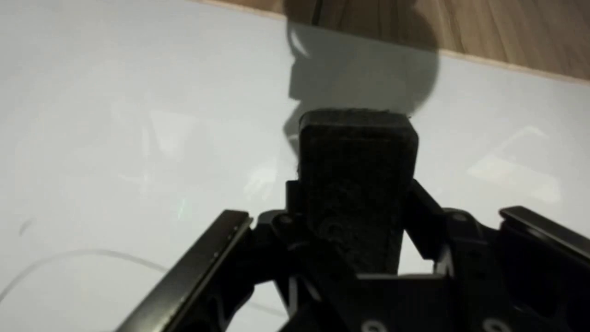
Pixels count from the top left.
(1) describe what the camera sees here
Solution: A black gripper at the bottom of the view has a dark, rounded-corner block between its jaws, above a glossy white surface. Shadows fall across the white surface toward a strip of wood-look flooring at the top. A faint curved line is visible on the white surface at the lower left.
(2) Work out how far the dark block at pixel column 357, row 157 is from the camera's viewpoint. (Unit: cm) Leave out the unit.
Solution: 15.2
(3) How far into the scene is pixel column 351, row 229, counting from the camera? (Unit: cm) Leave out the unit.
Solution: 16.0
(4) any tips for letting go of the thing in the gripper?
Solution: Lower it until it's resting on the surface, then open the jaws slowly so it doesn't tip.
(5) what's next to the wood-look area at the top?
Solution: The glossy white surface is right next to it.
